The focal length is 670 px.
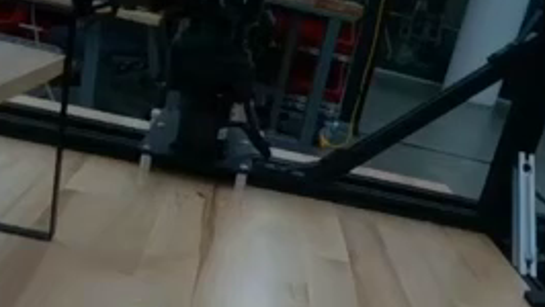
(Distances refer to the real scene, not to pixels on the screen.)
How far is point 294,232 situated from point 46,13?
8.338 feet

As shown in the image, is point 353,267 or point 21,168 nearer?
point 353,267

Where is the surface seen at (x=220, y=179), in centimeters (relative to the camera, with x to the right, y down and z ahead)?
(-5.9, 3.1, 77.6)

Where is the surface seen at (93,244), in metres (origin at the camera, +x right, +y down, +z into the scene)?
(-0.146, 0.076, 0.548)

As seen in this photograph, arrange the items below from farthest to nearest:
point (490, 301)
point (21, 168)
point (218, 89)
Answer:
point (218, 89)
point (21, 168)
point (490, 301)

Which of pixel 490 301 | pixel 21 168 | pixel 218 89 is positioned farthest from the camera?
pixel 218 89

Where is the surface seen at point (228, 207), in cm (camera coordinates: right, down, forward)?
(-4.5, 5.8, 69.4)

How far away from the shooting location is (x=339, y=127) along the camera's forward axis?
3.673 meters

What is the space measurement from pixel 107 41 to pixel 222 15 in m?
2.396

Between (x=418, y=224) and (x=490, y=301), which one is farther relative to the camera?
(x=418, y=224)

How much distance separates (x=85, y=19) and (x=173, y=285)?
0.273 meters

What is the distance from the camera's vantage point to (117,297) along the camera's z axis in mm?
473

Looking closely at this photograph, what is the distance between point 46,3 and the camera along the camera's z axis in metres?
2.617

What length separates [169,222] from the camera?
0.625 m

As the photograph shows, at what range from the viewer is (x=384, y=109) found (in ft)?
14.432

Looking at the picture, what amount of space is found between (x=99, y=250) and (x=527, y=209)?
468 millimetres

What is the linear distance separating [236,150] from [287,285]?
10.43 inches

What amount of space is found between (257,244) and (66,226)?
0.554ft

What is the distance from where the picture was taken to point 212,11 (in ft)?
2.167

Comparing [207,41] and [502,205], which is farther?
[502,205]

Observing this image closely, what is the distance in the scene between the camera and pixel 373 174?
0.847 meters

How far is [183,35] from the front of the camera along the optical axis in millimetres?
715

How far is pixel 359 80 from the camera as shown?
3.682m
